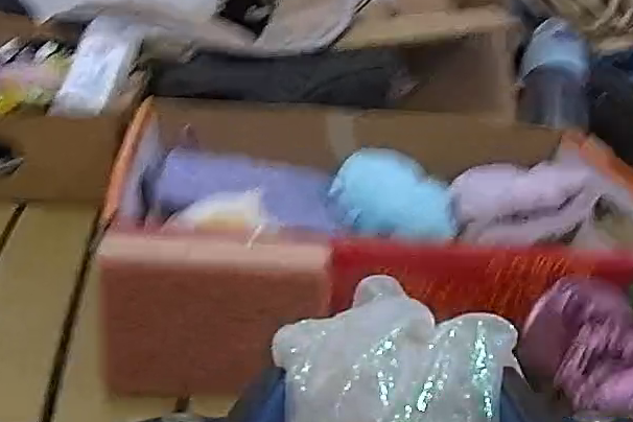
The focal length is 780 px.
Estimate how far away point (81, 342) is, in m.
0.359
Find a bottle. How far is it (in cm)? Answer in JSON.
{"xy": [554, 61], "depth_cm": 78.9}
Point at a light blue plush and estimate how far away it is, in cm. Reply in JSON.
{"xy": [385, 197], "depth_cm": 50.3}
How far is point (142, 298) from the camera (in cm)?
30.6
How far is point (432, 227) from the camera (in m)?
0.510
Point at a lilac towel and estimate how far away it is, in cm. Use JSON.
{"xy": [513, 207], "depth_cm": 52.9}
